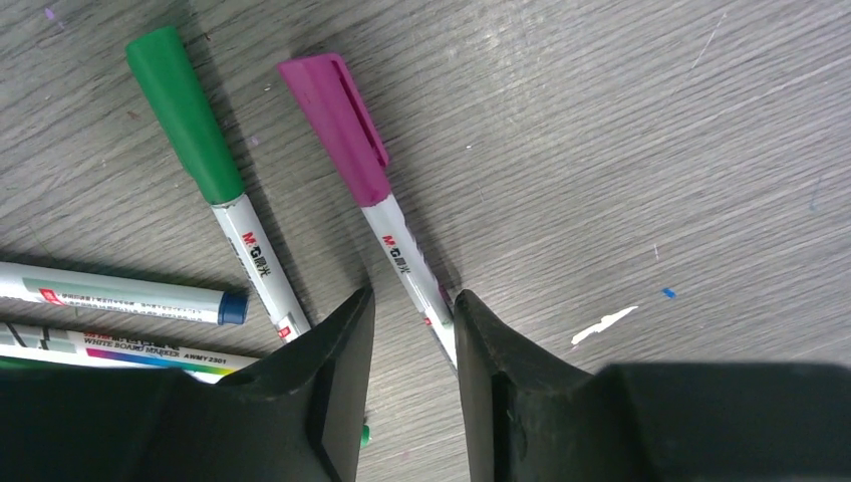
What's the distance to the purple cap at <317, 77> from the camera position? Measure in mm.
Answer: Depth: 101 millimeters.
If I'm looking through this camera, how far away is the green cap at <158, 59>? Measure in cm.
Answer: 9.6 centimeters or so.
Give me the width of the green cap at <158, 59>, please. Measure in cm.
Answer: About 1.2 centimeters.
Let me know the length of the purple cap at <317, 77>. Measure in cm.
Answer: I'd put the purple cap at <317, 77> at 4.0 centimeters.
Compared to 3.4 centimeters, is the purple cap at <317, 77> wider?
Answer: No
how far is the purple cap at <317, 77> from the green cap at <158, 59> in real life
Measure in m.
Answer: Straight line: 0.035 meters.
